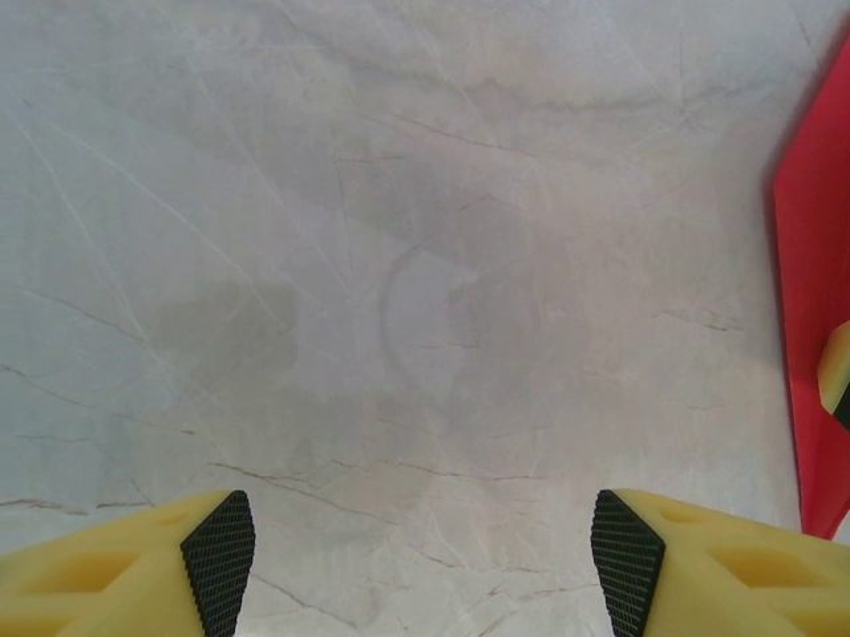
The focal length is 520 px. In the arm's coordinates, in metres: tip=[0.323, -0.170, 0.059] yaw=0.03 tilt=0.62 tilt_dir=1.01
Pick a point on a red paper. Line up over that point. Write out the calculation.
Red paper: pixel (813, 178)
Where the gripper would land: (359, 467)
Offset right in the image ≈ 0.163 m
Offset up in the image ≈ 0.089 m
Image right, in the arm's axes = (cos(yaw), sin(yaw)) = (cos(0.03), sin(0.03)) = (1.000, 0.030)
Image up, in the arm's axes = (-sin(yaw), cos(yaw)) = (-0.030, 1.000)
Move = offset right × image right + offset up × image up = 0.163 × (1.000, 0.030) + 0.089 × (-0.030, 1.000) = (0.160, 0.094) m
New position = tip + move = (0.323, -0.170) + (0.160, 0.094) = (0.483, -0.076) m
Distance to move = √(0.160² + 0.094²) = 0.186 m
Lined up before the move (within 0.02 m)? 0.186 ≥ 0.02, so no
